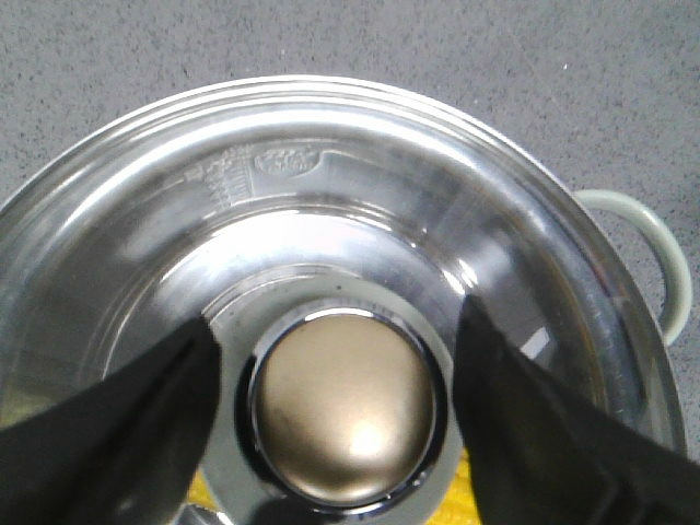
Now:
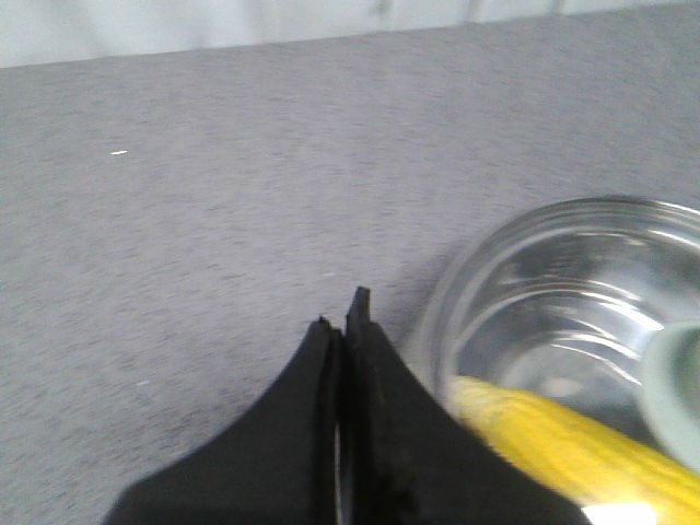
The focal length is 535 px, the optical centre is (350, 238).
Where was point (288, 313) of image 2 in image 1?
out of view
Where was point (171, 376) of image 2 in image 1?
out of view
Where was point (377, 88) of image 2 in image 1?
out of view
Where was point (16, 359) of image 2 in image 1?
out of view
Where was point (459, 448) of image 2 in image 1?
on the gripper
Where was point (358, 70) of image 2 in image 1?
out of view
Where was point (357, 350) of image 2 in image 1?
on the gripper
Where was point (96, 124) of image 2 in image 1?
out of view
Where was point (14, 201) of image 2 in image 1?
out of view
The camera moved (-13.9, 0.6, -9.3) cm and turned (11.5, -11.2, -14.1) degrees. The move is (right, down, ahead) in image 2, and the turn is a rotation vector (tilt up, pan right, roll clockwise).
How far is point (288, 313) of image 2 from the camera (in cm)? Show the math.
Same point in image 1: out of view, so can't triangulate
Depth ≈ 40.8 cm
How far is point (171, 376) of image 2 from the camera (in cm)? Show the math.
Same point in image 1: out of view, so can't triangulate
Depth ≈ 38.4 cm
